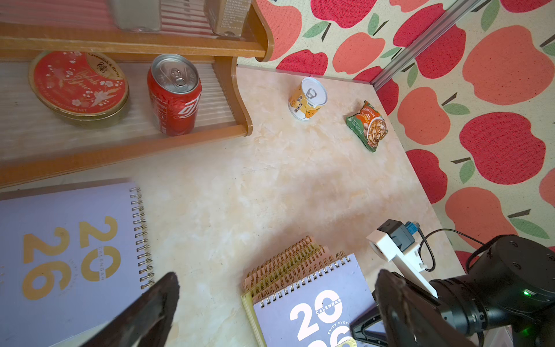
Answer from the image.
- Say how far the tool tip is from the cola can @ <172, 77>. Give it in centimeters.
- about 25 centimeters
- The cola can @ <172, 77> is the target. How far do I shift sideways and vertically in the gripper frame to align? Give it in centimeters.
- 13 centimeters left, 7 centimeters up
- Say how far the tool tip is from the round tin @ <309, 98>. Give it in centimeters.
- about 41 centimeters
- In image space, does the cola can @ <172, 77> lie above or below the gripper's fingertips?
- above
